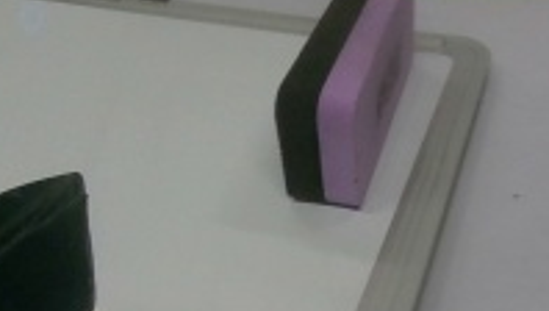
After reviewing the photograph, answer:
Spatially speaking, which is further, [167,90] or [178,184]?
[167,90]

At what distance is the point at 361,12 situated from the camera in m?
0.240

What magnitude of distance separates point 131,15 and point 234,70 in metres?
0.096

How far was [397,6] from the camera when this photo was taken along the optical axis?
9.69 inches

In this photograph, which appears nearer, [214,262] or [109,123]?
[214,262]

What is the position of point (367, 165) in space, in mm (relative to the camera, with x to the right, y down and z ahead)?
(35, 4, 226)

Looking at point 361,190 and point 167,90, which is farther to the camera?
point 167,90

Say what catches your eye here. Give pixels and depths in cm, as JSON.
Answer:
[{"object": "eraser", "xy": [356, 87], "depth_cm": 20.2}]

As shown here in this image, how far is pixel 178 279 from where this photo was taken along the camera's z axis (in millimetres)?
212

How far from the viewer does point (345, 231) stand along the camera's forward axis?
0.715ft

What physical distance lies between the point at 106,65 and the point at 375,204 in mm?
173

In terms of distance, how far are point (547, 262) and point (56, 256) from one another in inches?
7.11

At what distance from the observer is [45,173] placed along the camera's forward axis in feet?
0.864

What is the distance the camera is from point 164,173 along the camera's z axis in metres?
0.254

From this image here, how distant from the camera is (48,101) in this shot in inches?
12.02

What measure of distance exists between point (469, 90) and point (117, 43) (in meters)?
0.192

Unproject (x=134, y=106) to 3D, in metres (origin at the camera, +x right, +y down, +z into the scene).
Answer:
(-0.066, -0.023, 0.293)

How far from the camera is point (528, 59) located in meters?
0.301
